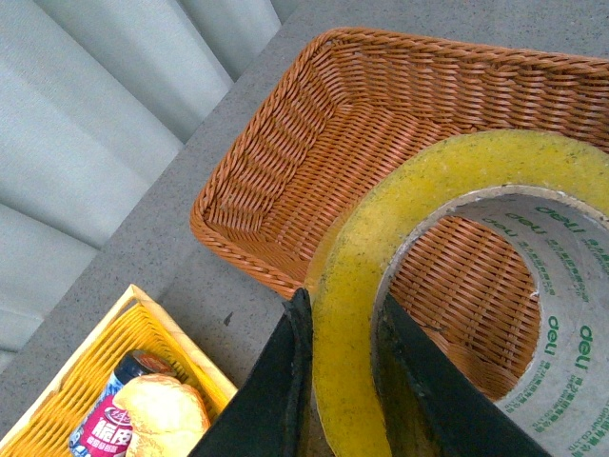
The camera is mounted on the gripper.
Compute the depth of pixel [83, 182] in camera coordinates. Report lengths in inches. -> Roughly 15.9 inches from the viewpoint.
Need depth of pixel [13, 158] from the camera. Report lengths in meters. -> I'd estimate 0.351 meters.
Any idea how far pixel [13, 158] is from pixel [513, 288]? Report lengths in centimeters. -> Around 43.5 centimeters.
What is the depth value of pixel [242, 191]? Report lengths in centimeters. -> Roughly 34.3 centimeters.
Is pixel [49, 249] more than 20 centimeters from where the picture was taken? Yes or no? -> yes
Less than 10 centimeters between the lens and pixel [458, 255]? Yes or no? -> no
